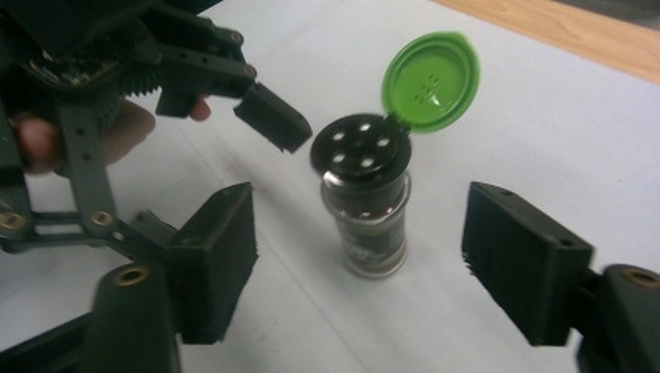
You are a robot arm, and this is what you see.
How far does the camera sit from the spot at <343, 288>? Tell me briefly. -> Estimated at 211 mm.
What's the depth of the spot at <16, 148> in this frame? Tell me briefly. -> It's 113 mm away.
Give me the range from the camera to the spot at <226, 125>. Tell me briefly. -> 313 mm or so.
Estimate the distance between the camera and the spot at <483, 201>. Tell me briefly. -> Its depth is about 91 mm.
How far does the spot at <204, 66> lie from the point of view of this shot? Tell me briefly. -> Around 160 mm.
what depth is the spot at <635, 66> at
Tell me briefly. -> Estimated at 297 mm.
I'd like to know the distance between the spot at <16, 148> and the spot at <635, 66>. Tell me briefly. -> Around 429 mm.
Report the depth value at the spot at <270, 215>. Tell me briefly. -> 251 mm or so.
